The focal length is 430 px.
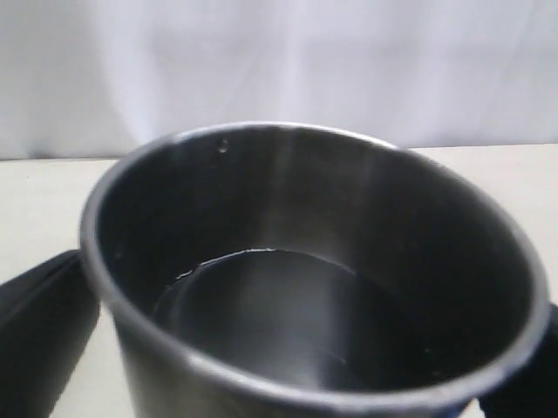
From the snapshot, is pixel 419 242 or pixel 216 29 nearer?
pixel 419 242

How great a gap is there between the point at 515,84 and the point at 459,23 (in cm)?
11.7

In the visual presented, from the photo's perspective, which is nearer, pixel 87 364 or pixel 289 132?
pixel 289 132

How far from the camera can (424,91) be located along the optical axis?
0.463m

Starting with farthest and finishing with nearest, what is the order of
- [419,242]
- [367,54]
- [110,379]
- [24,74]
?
1. [367,54]
2. [24,74]
3. [110,379]
4. [419,242]

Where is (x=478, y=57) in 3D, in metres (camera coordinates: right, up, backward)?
(0.214, 0.140, -0.461)

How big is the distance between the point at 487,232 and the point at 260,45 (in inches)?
12.84

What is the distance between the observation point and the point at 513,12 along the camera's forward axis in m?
0.446

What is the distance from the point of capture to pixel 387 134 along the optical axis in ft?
1.572

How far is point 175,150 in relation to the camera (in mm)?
111

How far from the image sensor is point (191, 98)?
392 millimetres

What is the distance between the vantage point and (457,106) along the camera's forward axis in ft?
1.599

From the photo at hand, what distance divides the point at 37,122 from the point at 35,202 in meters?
0.077

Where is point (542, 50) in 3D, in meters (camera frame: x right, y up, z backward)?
(0.294, 0.154, -0.481)

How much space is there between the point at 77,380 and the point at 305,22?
1.065 feet

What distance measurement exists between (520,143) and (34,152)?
543 mm

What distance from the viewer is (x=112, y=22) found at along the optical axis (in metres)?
0.341

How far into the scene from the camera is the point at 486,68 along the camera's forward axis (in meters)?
0.471

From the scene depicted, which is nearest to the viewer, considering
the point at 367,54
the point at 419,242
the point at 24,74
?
the point at 419,242

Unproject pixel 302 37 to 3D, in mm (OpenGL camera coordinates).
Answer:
(23, 139, -394)

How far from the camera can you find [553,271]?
0.322 m

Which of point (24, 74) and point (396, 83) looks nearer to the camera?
point (24, 74)

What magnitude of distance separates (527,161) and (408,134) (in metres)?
0.140
